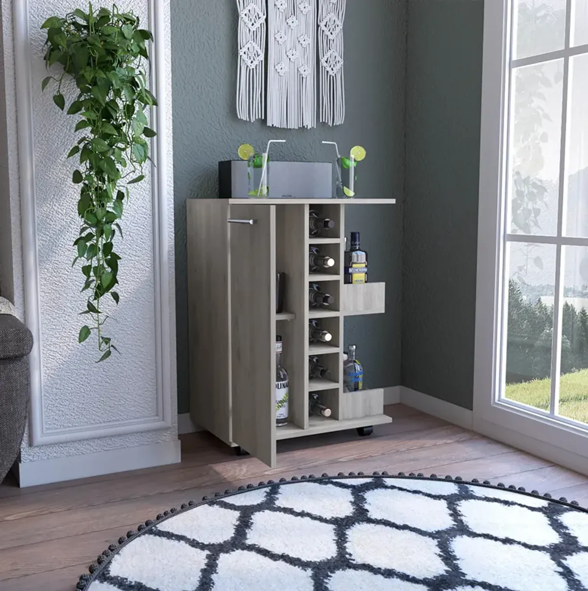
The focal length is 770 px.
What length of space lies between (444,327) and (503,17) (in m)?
1.19

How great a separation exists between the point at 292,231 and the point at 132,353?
676 millimetres

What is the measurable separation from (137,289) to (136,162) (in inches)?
16.4

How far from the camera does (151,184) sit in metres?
2.51

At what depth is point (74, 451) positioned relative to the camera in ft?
8.20

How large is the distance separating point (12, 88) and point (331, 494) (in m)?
1.53

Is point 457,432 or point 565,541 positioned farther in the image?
point 457,432

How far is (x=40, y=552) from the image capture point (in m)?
1.98

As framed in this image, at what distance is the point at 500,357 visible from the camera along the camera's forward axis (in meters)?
2.85

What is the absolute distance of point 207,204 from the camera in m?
2.66

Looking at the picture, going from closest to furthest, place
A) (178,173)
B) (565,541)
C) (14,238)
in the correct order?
(565,541) < (14,238) < (178,173)

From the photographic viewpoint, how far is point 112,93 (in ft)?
7.75

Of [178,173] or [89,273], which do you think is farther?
[178,173]

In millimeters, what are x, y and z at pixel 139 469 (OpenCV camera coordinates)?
(-517, 581, 2588)

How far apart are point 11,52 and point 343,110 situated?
1.32 meters

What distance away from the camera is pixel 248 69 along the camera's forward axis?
9.47 ft

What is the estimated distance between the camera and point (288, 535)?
79.2 inches

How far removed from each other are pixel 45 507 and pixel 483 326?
5.41 ft

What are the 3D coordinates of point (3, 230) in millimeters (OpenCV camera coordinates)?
(-939, -210, 2500)

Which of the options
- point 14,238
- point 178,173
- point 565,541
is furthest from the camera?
point 178,173

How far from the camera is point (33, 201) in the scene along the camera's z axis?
2352 mm

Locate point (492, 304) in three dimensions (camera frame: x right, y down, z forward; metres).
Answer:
(0.73, 0.03, 2.84)

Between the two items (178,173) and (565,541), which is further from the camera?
(178,173)
